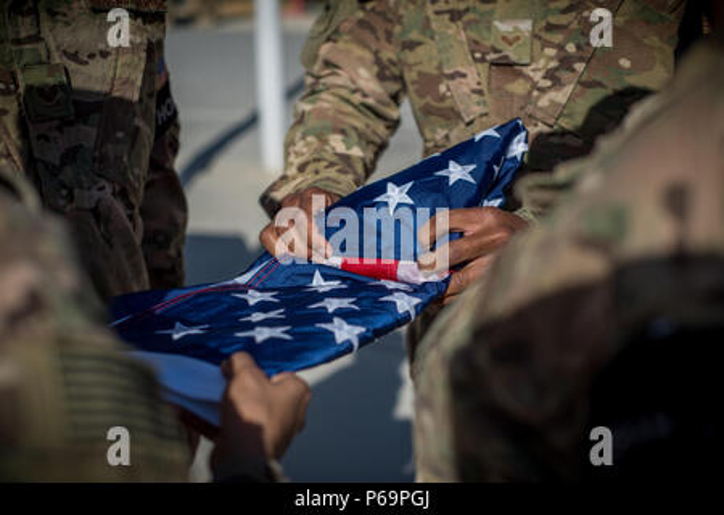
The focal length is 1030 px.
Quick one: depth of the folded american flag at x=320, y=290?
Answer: 107.9 cm from the camera.
